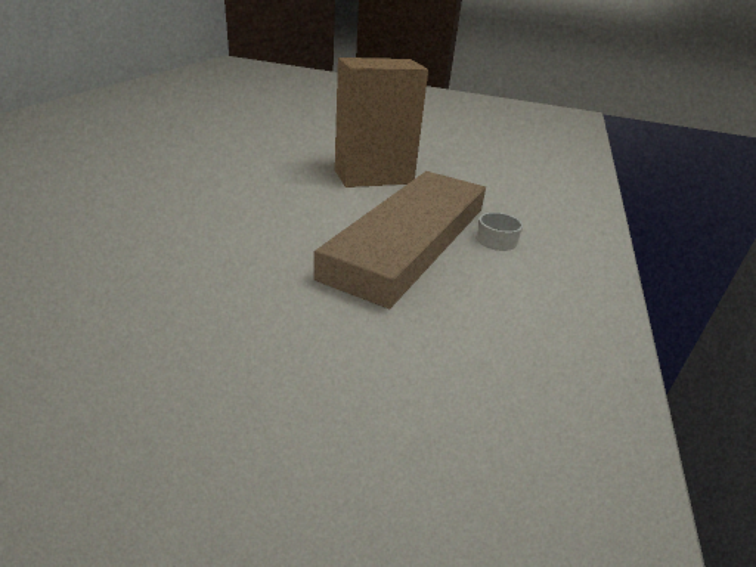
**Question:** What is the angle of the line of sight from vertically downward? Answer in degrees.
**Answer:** 56 deg.

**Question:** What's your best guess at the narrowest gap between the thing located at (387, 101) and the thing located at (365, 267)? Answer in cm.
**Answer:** 2.6 centimeters.

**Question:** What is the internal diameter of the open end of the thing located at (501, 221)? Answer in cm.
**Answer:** 3.4 centimeters.

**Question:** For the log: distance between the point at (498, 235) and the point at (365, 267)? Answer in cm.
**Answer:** 13.9 centimeters.

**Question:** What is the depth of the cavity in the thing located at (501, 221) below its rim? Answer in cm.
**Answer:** 1.6 centimeters.

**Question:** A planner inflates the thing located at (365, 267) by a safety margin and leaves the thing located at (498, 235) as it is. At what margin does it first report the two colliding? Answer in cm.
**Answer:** 1.3 centimeters.

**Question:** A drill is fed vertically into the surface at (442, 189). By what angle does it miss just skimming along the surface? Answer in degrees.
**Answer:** 90 deg.

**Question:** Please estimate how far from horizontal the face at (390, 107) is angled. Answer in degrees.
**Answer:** 90 deg.

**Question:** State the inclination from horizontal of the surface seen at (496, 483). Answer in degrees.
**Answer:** 0 deg.

